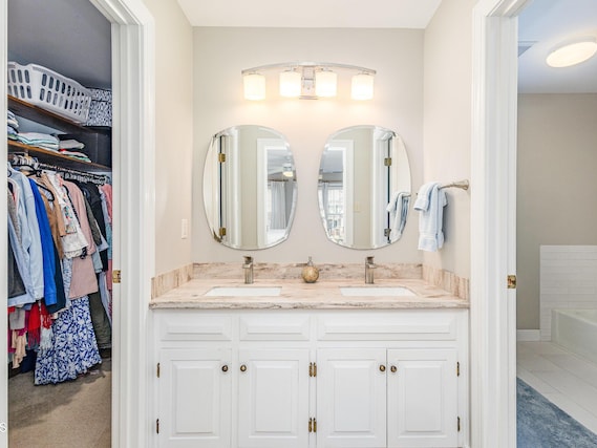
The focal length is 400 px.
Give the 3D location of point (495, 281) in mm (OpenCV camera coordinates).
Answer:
(843, 247, 1694)

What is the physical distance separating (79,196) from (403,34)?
2390 millimetres

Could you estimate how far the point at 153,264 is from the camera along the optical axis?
195 cm

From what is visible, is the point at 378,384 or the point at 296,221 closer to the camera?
the point at 378,384

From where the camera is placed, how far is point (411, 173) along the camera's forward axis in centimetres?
258

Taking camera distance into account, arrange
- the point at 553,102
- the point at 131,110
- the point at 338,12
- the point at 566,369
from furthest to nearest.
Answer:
the point at 553,102 > the point at 566,369 > the point at 338,12 > the point at 131,110

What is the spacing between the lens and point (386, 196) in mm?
2580

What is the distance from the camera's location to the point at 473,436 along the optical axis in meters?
1.83

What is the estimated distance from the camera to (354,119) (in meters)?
2.59

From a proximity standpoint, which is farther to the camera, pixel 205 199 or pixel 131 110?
pixel 205 199

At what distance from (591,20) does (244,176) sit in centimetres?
233

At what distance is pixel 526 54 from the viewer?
2877 mm

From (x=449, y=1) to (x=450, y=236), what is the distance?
1253mm

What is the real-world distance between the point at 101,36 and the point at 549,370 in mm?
3814

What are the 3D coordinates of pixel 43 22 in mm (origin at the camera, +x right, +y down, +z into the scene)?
(-1423, -1125, 2271)

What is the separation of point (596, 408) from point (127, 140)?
300 cm

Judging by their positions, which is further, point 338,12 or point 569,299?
point 569,299

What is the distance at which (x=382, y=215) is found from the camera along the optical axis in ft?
8.48

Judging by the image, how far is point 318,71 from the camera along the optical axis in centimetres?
249

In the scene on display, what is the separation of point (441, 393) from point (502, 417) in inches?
10.7

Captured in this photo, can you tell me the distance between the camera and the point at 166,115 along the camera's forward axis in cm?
213

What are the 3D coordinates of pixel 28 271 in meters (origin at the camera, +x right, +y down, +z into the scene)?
(-1.38, 0.24, 2.08)

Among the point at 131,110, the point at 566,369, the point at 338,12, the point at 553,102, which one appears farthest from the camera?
the point at 553,102
